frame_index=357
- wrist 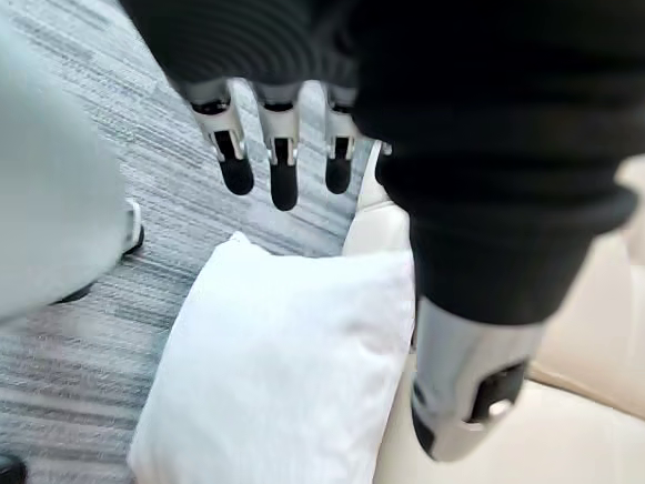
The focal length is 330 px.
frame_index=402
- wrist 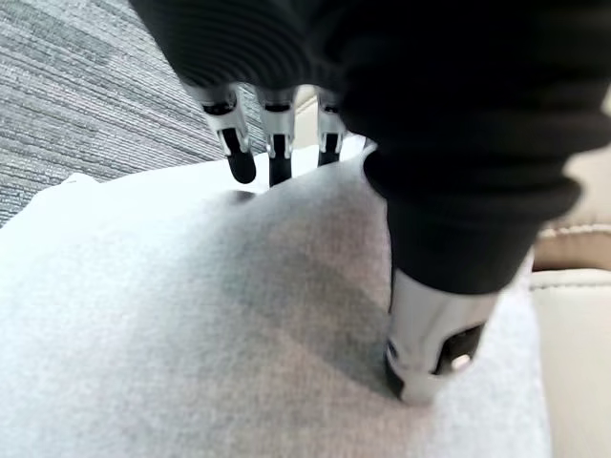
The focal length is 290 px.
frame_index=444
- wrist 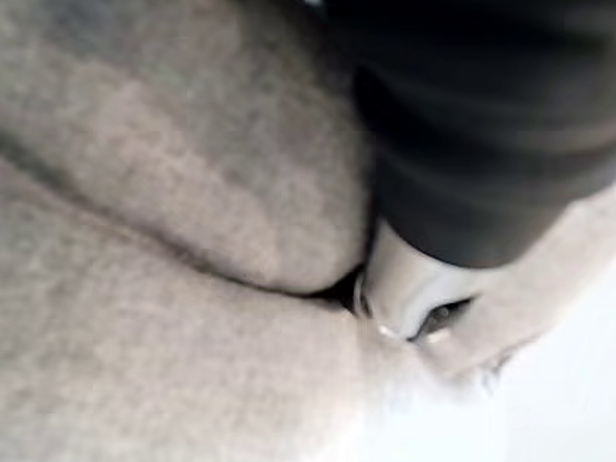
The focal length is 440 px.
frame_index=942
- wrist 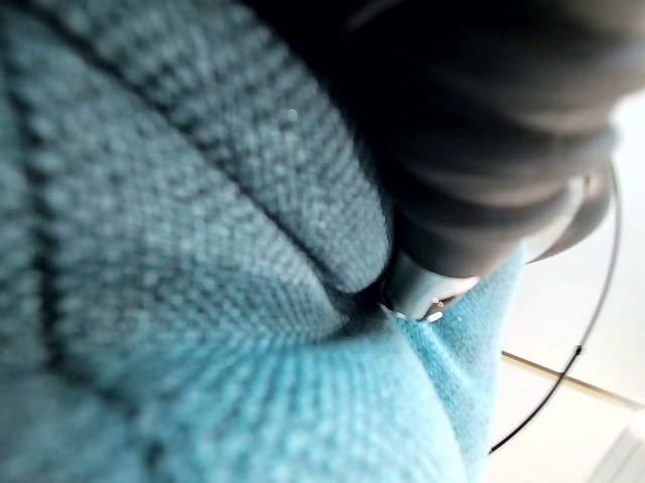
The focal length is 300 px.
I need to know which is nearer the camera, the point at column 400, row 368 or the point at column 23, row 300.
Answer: It looks like the point at column 23, row 300 is nearer.
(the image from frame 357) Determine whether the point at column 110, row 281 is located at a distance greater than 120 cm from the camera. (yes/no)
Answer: No
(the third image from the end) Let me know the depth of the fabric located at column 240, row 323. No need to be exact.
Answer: Close to 9 cm.
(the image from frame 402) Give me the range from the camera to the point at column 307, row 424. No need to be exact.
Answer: Roughly 7 cm.
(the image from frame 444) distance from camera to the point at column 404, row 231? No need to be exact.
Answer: Somewhere near 8 cm.
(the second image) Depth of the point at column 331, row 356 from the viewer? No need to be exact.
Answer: 8 cm or so.
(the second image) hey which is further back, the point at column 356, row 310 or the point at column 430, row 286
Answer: I think the point at column 356, row 310.
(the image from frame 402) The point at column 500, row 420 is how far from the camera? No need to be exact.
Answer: That's 8 cm.
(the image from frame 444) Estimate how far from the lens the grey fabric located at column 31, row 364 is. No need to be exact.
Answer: Around 7 cm.
